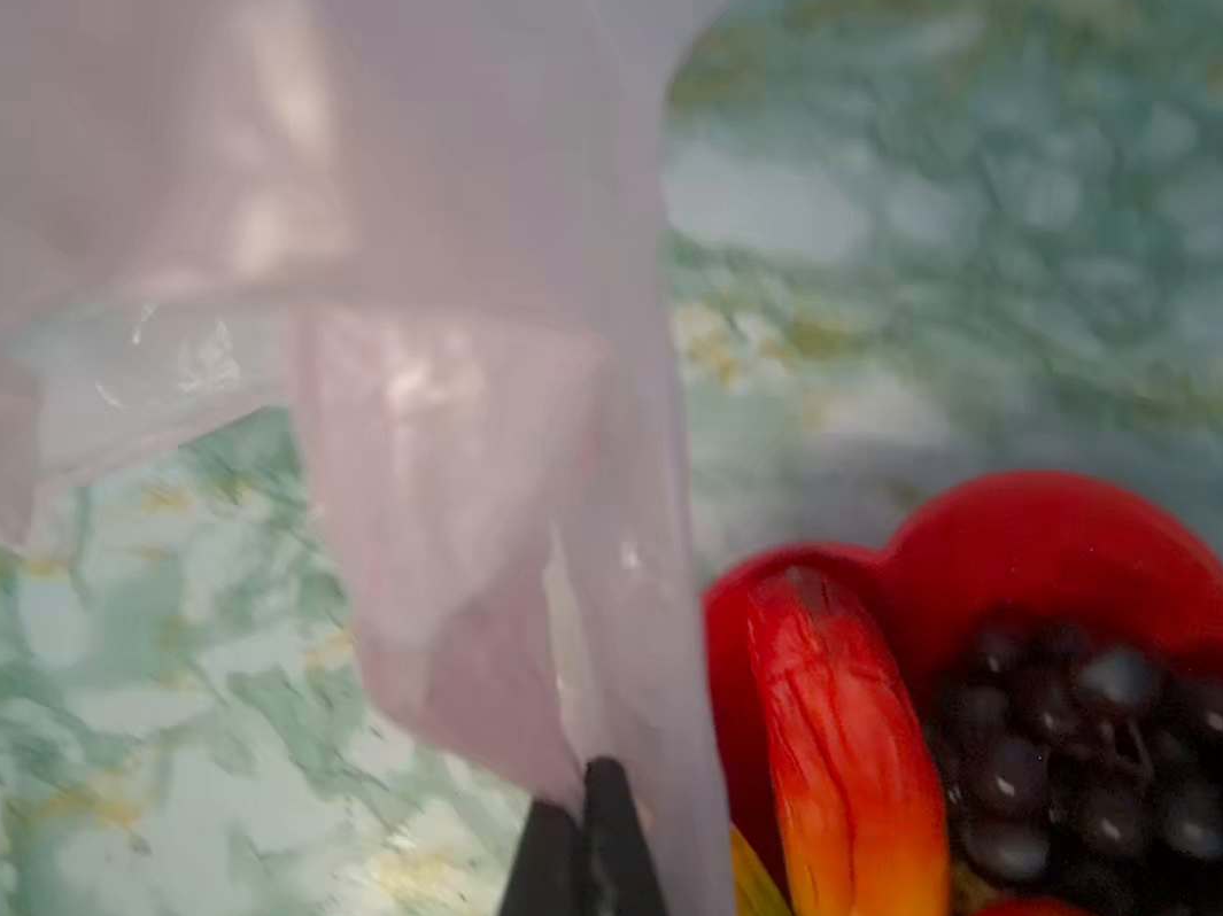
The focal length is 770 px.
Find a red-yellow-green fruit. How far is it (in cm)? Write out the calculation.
Pixel: (849, 761)
Endpoints: (771, 783), (929, 757)
Apparent size = √((929 − 771)² + (783 − 757)²) = 160 px
Physical size ≈ 4.1 cm
Depth = focal length × physical size ÷ apparent size = 770 × 4.1 ÷ 160 = 19.7 cm
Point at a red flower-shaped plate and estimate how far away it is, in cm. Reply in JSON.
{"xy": [1032, 545], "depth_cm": 22.8}
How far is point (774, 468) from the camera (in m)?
0.283
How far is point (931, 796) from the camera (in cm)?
20.3
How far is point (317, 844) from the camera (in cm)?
29.8
